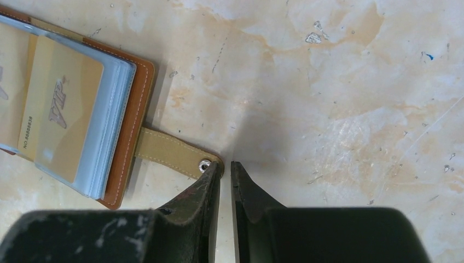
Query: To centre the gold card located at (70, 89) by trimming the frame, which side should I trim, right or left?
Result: right
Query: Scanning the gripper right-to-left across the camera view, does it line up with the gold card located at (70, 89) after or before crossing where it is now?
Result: after
